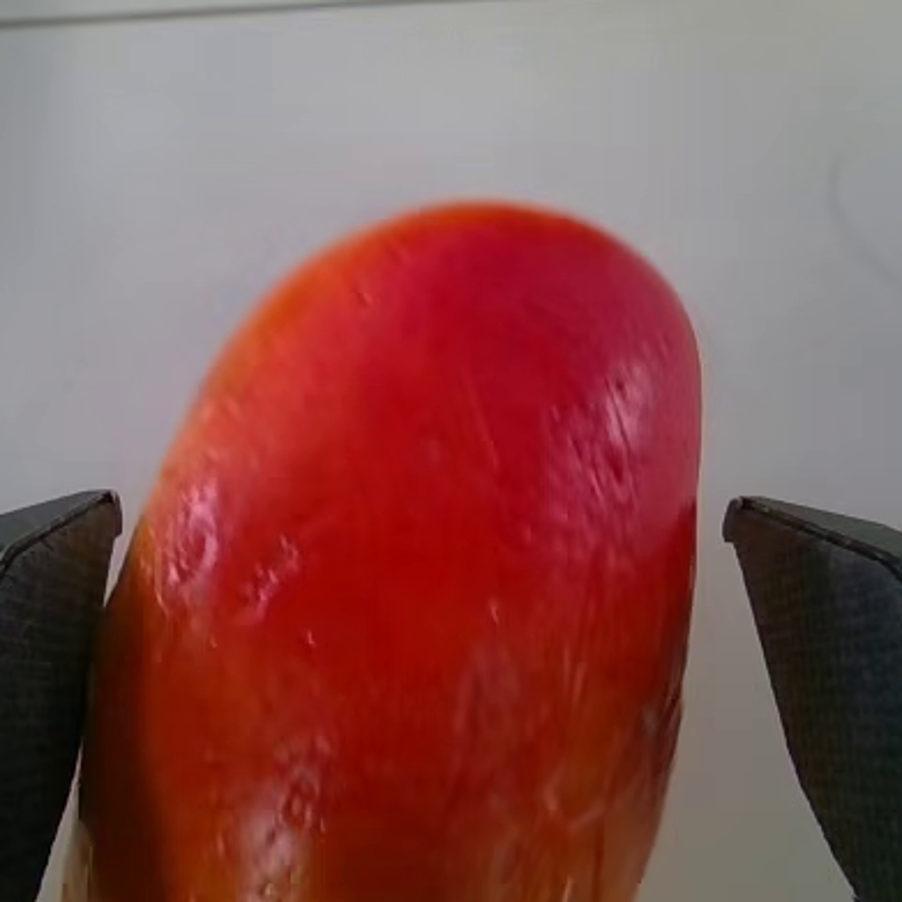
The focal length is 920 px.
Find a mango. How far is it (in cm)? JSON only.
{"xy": [416, 640], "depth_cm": 6.8}
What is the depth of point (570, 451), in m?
0.076
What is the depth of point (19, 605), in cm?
7.1
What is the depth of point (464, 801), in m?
0.065
